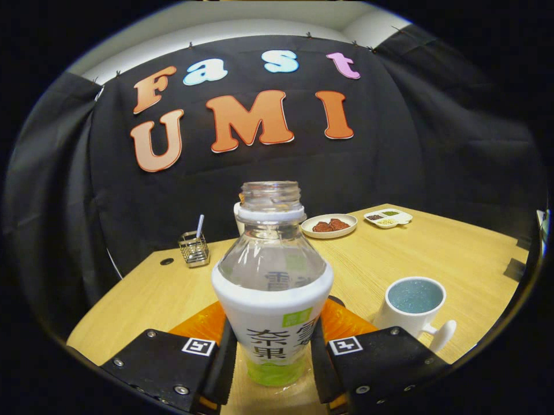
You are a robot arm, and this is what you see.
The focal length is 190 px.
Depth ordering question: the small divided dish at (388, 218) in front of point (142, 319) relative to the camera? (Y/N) N
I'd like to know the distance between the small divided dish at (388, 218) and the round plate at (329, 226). From the small divided dish at (388, 218) to the round plate at (329, 226) it is 221 millimetres.
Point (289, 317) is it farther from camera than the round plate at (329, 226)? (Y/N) N
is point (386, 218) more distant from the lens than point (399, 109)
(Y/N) N
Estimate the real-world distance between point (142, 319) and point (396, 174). distance from point (142, 319) to point (396, 174) is roughly 1186 millimetres
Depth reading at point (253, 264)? As far as I can tell, point (253, 264) is 80 millimetres from the camera.
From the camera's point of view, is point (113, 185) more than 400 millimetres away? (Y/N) Y
